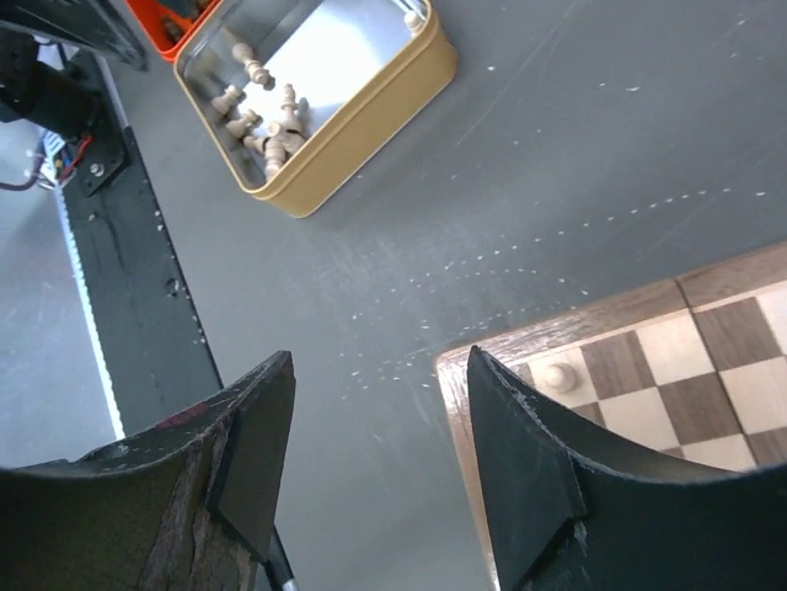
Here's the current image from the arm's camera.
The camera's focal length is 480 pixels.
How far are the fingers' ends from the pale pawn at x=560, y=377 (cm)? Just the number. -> 15.4
